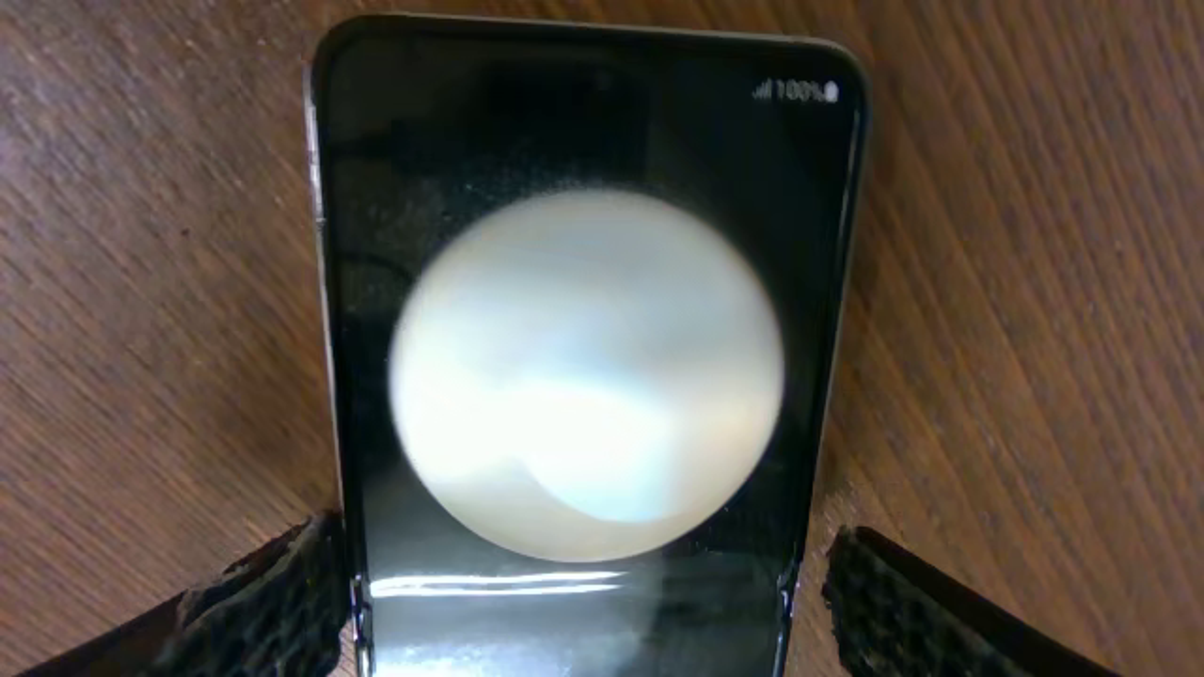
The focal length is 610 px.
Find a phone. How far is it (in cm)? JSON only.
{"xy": [482, 115], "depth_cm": 8.0}
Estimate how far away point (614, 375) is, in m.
0.084
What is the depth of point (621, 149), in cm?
8.2
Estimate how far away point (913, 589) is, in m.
0.076
